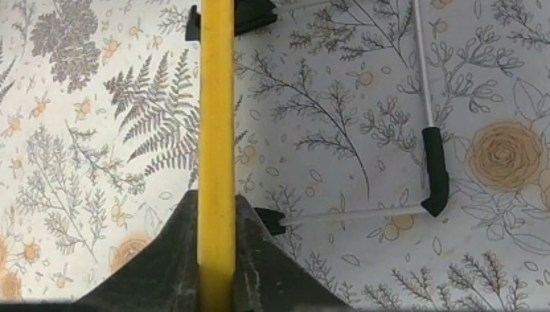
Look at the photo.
Depth reading at point [29, 265] in centimeters?
It's 47.3 cm away.
Which is farther away in this picture, point [336, 114] or point [132, 73]?
Point [132, 73] is more distant.
How far from the camera would you say point [466, 217] is in centimeters?
Maybe 32.2 cm.
